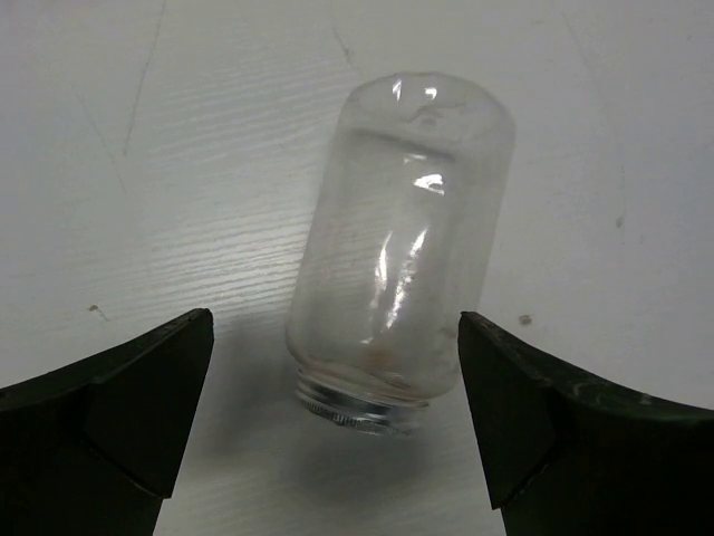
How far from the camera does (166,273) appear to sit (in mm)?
202

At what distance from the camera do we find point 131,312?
0.20 metres

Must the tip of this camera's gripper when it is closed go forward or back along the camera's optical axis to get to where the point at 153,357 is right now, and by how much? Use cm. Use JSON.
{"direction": "back", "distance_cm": 4.2}

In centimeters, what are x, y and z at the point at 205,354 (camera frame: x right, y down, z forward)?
(-4.7, 2.7, 14.4)

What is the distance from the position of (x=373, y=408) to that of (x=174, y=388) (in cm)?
11.1

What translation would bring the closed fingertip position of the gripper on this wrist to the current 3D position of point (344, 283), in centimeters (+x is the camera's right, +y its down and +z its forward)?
(0.3, -1.2, 6.0)

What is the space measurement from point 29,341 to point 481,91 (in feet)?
0.81

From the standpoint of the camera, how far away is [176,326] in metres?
0.13

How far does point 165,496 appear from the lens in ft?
0.38

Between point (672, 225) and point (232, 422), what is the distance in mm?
244

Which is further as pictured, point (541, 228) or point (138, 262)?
point (541, 228)

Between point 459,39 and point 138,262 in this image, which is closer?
point 138,262

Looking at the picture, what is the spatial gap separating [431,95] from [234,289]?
0.447 feet

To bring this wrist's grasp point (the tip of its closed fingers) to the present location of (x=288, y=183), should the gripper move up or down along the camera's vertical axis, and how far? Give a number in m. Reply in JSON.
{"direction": "up", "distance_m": 0.059}

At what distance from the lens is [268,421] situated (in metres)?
0.20

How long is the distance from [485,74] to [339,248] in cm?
11.7

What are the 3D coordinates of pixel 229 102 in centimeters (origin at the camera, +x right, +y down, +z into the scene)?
(-5.7, -8.1, 20.9)

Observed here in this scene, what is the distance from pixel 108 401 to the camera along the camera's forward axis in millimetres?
88

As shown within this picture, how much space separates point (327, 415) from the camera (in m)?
0.20

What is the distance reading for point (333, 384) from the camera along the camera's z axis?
8.09 inches

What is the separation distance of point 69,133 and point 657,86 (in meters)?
0.30

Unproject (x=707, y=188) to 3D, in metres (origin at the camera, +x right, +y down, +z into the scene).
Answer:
(0.192, -0.045, 0.231)

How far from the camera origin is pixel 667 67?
0.764 feet

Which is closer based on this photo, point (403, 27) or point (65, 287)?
point (65, 287)

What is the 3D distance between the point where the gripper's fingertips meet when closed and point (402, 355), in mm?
72
